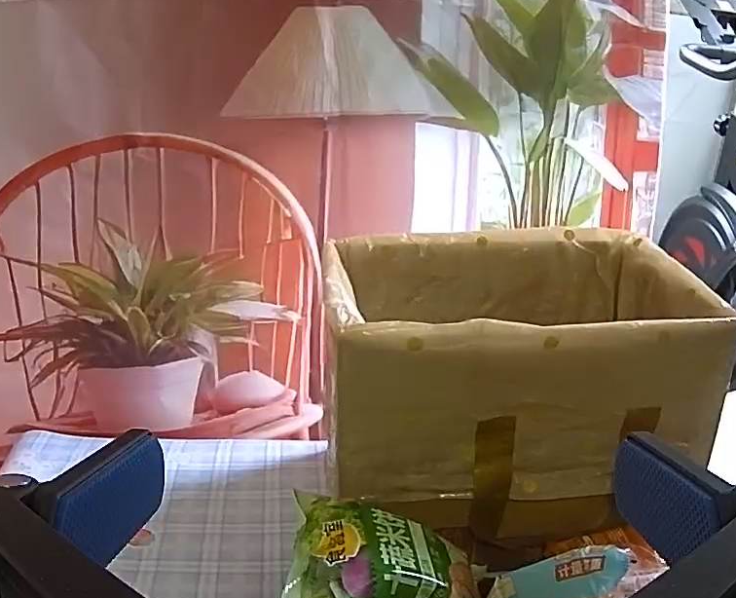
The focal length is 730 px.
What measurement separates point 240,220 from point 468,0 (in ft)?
1.175

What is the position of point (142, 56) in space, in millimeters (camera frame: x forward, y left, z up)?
(667, 224, 236)

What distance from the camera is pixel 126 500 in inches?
4.79

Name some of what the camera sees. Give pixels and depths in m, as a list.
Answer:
- green packet [371, 573]: 0.410 m
- light blue packet [556, 582]: 0.400 m
- open cardboard box [527, 378]: 0.478 m

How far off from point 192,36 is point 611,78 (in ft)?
1.759

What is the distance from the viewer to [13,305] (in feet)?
2.293

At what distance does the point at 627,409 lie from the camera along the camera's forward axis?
1.628ft

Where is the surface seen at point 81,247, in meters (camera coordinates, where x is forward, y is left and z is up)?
(0.708, 0.295, 0.050)

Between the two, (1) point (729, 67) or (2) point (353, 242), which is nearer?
(2) point (353, 242)

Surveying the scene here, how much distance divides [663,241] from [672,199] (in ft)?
0.423

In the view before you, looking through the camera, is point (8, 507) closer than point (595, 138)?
Yes

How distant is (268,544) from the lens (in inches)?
22.99

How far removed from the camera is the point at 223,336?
805 mm

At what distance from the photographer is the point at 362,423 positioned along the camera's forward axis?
490mm

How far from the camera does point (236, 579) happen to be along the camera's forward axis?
1.779 feet

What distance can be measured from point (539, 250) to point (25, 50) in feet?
1.741

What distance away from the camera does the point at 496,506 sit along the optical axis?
51.6 cm

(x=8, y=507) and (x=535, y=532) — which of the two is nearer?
(x=8, y=507)
